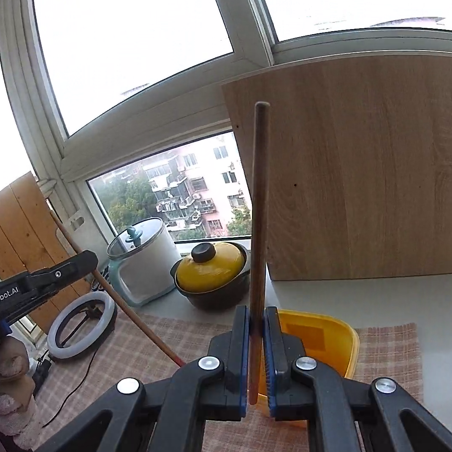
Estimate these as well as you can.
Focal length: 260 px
From the image, estimate how long the yellow lid really is. Tell me briefly. Roughly 0.146 m.
teleop here, will the yellow lid fit between the pads at 0.07 m open? (Y/N) N
How far does the rice cooker @ (142, 254) lie from the point of view of this shot? Tell me briefly. 0.554 m or so.
Check which of the yellow lid and the yellow container is farther from the camera. Tell me briefly. The yellow lid is further.
